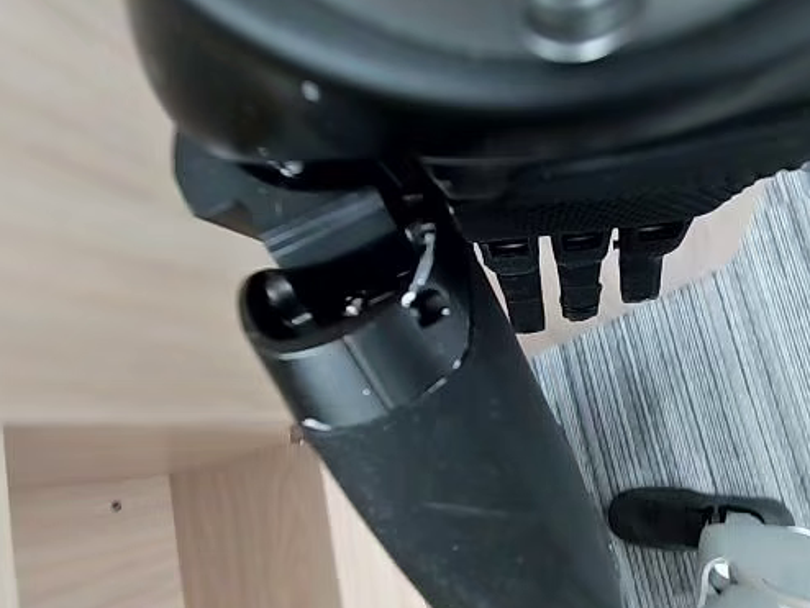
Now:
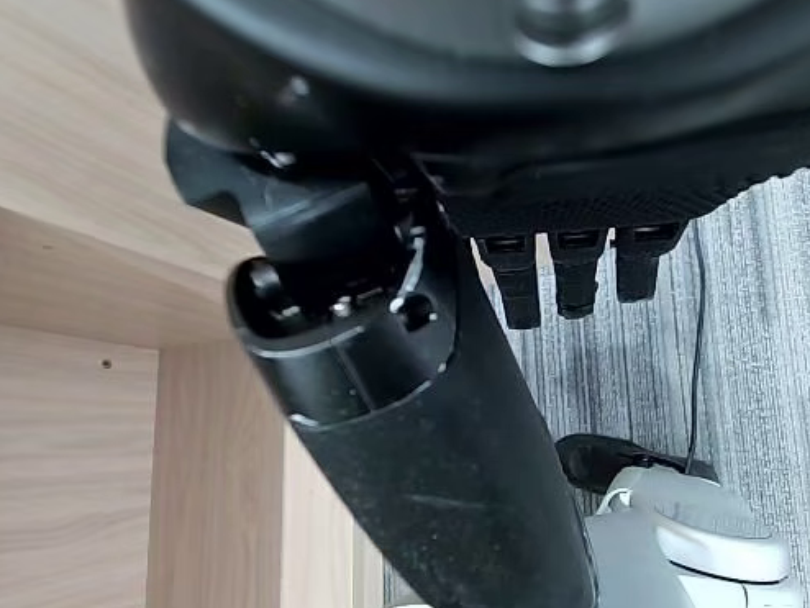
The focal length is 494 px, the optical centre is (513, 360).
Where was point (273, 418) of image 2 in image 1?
[317, 532]
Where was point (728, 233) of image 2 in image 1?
[779, 265]
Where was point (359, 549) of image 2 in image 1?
out of view
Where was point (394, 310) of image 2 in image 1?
moved
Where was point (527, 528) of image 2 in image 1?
on the gripper
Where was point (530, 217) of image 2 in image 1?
on the gripper
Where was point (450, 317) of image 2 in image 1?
on the gripper
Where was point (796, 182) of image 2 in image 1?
out of view
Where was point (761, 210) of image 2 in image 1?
out of view
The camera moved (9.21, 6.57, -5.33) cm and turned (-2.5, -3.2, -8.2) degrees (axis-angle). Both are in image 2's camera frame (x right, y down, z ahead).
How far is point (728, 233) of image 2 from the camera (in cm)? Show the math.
Same point in image 1: (779, 265)
Lens distortion: small
Corrected for the turn = (779, 265) rotated by (2.5, 3.2, 8.2) degrees = (831, 282)
Shift in x = 831 - 728 = 103 px
Pixels from centre = 831 - 513 = 318 px
Depth = (focal length × move right - pixels from centre × move ahead) / shift = (494 × 9.21 - 318 × (-5.33)) / 103 = (4549.74 - (-1694.94)) / 103 = 6244.68 / 103 = 60.6 cm
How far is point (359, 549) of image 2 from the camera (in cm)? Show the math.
Same point in image 1: out of view, so can't triangulate
Estimated depth ≈ 57.9 cm
